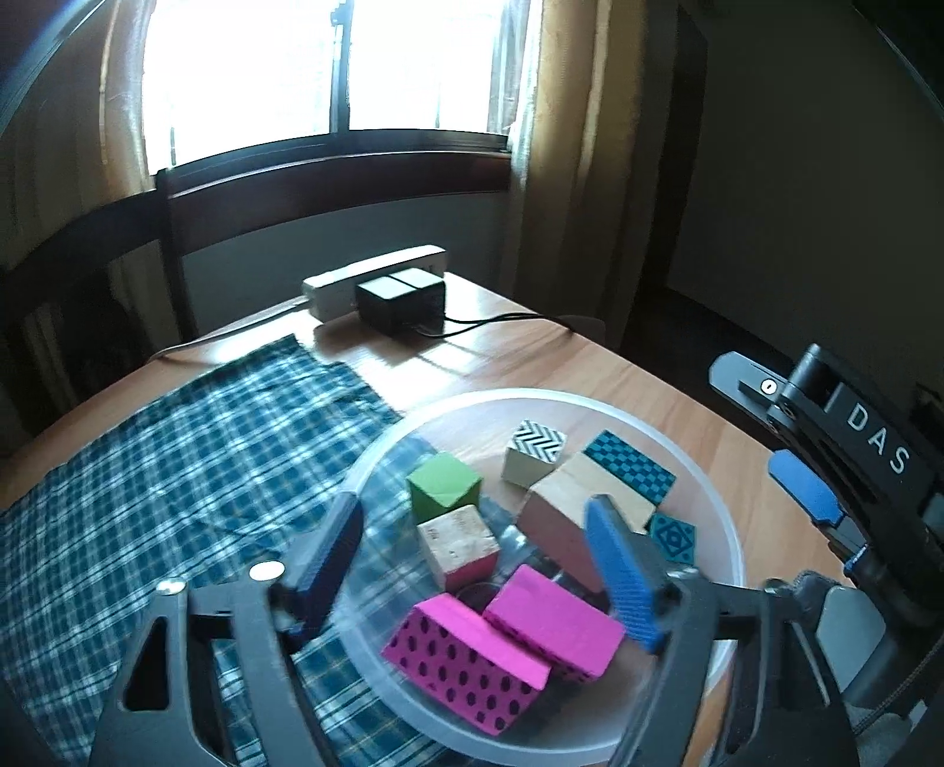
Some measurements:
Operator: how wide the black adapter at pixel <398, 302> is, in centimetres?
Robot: 9.5 centimetres.
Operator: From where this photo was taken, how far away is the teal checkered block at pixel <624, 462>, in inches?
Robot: 8.1 inches.
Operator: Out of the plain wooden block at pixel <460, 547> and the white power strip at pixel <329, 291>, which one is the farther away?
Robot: The white power strip.
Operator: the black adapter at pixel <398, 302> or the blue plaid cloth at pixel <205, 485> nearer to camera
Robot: The blue plaid cloth.
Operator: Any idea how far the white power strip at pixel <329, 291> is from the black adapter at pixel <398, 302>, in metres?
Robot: 0.080 metres.
